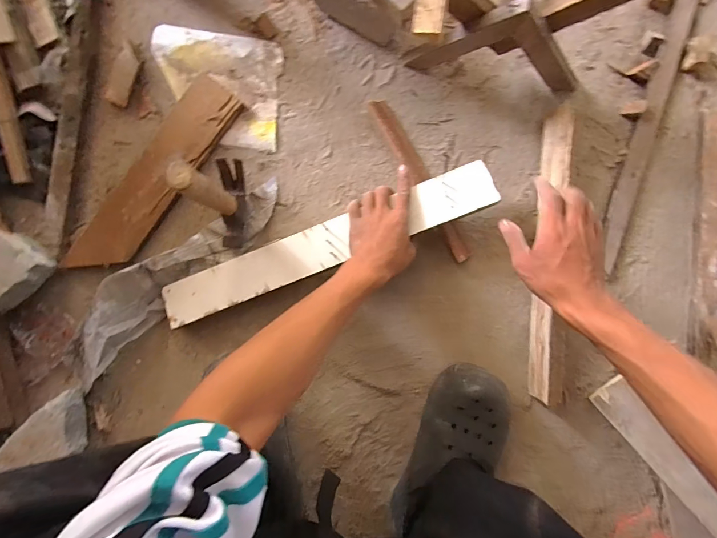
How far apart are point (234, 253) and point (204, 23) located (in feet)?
1.23

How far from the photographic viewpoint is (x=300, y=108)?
22.23 inches

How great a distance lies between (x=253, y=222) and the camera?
0.56 metres

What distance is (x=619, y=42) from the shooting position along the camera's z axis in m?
0.55

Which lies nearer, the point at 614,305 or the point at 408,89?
the point at 614,305

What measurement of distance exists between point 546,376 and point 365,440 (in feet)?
0.92

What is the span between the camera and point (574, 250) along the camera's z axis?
0.37 metres

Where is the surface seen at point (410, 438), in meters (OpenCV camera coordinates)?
(0.079, 0.260, 0.551)

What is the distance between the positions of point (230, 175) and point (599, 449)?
690 millimetres

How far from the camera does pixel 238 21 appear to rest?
570mm

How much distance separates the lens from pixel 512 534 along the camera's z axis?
327 millimetres

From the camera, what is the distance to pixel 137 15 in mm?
571

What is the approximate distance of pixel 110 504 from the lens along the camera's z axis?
0.20 m

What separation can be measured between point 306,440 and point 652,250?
1.967 ft

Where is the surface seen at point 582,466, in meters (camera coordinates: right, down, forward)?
(0.338, 0.297, 0.541)

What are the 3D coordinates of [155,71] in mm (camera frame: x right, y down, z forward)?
(-323, -314, 571)

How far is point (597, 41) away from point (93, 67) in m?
0.79

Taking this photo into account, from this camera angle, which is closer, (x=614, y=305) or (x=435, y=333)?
(x=614, y=305)

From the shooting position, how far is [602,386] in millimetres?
533

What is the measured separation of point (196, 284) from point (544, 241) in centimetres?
47.5

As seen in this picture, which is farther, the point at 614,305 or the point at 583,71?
the point at 583,71
